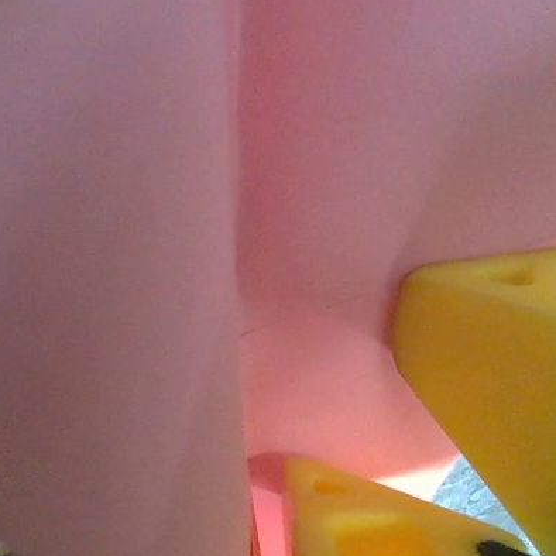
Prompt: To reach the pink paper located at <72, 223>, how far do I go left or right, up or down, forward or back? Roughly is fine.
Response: Left: 2 centimetres, up: 5 centimetres and back: 1 centimetre.

